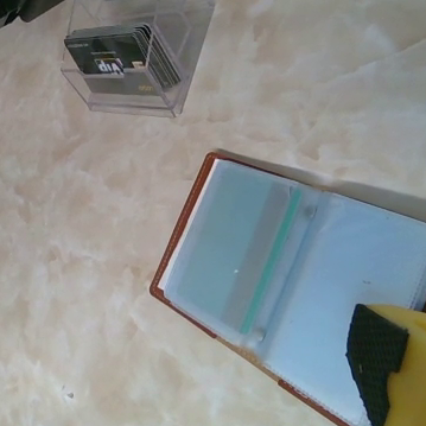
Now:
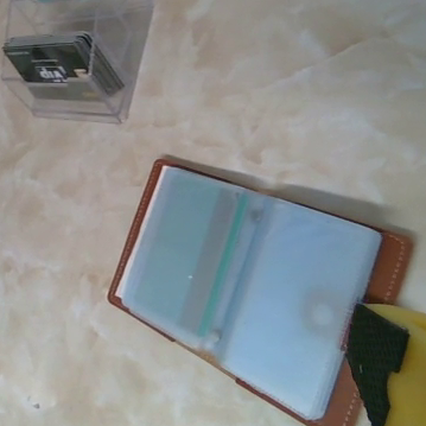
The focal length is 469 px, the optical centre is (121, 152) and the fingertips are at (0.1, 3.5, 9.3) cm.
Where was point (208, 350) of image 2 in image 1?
[250, 349]
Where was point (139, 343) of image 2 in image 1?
[178, 338]
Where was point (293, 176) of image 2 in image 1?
[352, 172]
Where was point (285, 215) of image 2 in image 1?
[341, 211]
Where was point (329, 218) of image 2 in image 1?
[389, 215]
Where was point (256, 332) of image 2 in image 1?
[303, 333]
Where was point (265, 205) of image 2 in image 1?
[320, 201]
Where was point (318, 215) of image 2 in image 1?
[377, 211]
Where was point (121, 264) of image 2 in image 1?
[165, 256]
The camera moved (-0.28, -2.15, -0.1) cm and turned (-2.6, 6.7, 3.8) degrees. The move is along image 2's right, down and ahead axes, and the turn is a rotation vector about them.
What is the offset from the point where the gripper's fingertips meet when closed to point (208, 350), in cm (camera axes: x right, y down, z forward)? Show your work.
In image 1: (250, 349)
Lens distortion: small
With the camera's turn undone = (250, 349) rotated by (2.6, -6.7, -3.8) degrees = (202, 313)
Parallax in y = 313 - 350 = -37 px
Pixels from centre = 313 - 152 = 161 px
Depth = (focal length · move down - pixels from centre · move ahead) / parallax = (469 · (-2.15) - 161 · (-0.1)) / (-37) = (-1008.35 - (-16.1)) / (-37) = -992.25 / (-37) = 26.8 cm
Right of the camera = (x - centre x) · depth / focal length = (208 - 121) · 26.8 / 469 = 5.0 cm
Down from the camera = (y - centre y) · depth / focal length = (350 - 152) · 26.8 / 469 = 11.3 cm
From the fingertips = (right, down, depth) - fingertips = (5.0, 11.3, 26.8) - (0.1, 3.5, 9.3) = (4.9, 7.8, 17.5) cm
Is that point where the fingertips would close? no
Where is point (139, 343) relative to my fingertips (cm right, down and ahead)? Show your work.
In image 1: (178, 338)
Lens distortion: small
With the camera's turn undone = (178, 338) rotated by (2.6, -6.7, -3.8) degrees = (134, 310)
Parallax in y = 310 - 343 = -33 px
Pixels from centre = 310 - 152 = 158 px
Depth = (focal length · move down - pixels from centre · move ahead) / parallax = (469 · (-2.15) - 158 · (-0.1)) / (-33) = (-1008.35 - (-15.8)) / (-33) = -992.55 / (-33) = 30.1 cm
Right of the camera = (x - centre x) · depth / focal length = (139 - 121) · 30.1 / 469 = 1.2 cm
Down from the camera = (y - centre y) · depth / focal length = (343 - 152) · 30.1 / 469 = 12.3 cm
From the fingertips = (right, down, depth) - fingertips = (1.2, 12.3, 30.1) - (0.1, 3.5, 9.3) = (1.1, 8.8, 20.8) cm
Is that point where the fingertips would close? no
